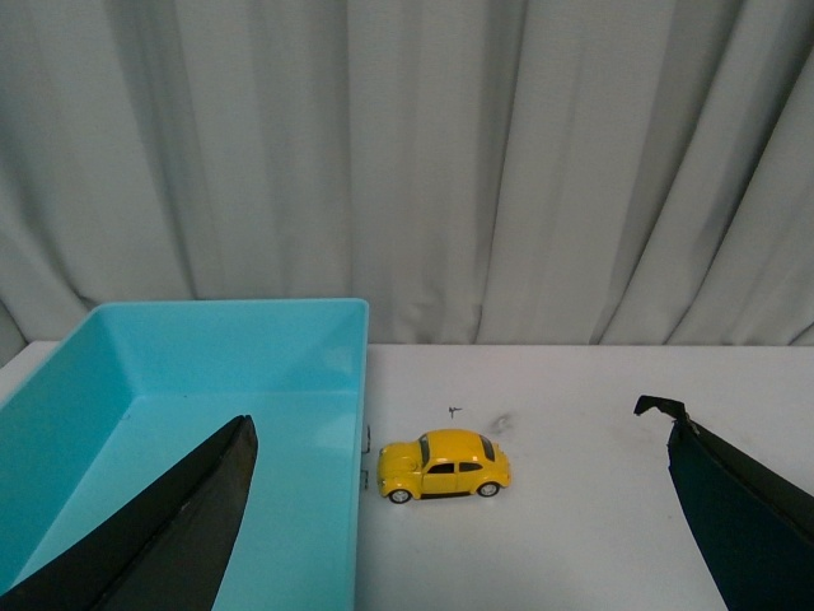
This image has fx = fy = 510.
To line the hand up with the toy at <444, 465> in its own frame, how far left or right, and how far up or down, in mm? 20 mm right; 222 mm down.
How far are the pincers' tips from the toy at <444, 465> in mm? Approximately 298 mm.
